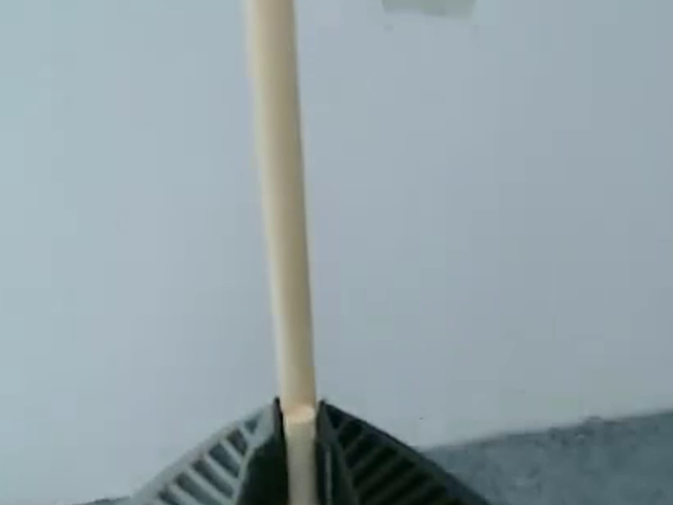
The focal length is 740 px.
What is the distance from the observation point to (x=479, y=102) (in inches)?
17.86

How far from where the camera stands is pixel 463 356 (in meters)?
0.55

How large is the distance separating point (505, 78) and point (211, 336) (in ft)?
0.83

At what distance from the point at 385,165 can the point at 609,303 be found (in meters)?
0.23

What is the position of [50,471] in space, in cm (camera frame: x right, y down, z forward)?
(-20.0, 15.3, 52.3)

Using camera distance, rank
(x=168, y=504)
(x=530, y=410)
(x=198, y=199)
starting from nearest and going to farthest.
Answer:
(x=168, y=504)
(x=198, y=199)
(x=530, y=410)

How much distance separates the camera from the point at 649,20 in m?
0.46

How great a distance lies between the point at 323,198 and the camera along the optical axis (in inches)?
18.10

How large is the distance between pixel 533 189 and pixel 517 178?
1.6 cm

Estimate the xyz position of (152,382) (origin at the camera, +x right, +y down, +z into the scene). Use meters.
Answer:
(-0.127, 0.090, 0.513)

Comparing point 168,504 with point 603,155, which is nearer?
point 168,504

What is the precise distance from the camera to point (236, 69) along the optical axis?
1.346 ft

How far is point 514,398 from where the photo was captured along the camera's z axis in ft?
1.94

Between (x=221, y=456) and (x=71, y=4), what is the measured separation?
0.33 metres

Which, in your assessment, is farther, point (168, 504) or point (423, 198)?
point (423, 198)

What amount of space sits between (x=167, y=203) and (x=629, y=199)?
1.026 feet

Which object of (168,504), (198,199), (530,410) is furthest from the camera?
(530,410)

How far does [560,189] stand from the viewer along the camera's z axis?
49.5 centimetres

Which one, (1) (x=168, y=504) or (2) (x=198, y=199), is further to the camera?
(2) (x=198, y=199)

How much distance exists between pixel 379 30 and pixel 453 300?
0.647 ft

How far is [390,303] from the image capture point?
0.51 metres

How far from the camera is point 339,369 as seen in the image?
20.76 inches

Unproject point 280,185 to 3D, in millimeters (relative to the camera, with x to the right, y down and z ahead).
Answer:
(-8, -10, 110)
